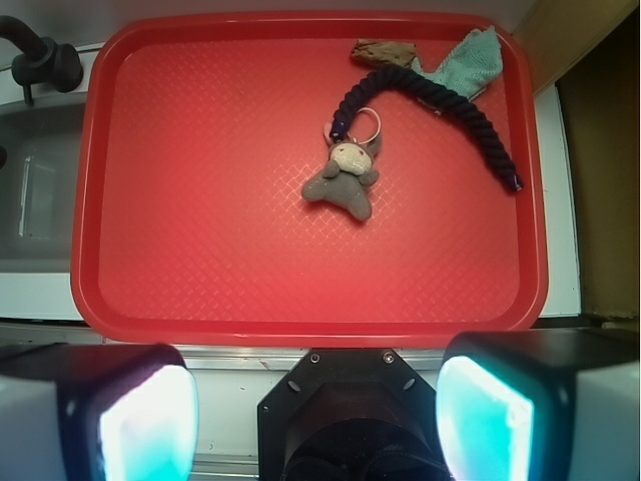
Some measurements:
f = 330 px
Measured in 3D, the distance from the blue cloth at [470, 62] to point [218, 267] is 11.5 inches.
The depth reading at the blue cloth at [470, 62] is 11.3 inches.
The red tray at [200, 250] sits 11.5 inches from the camera.
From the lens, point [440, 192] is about 11.5 inches away.
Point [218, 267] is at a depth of 11.4 inches.
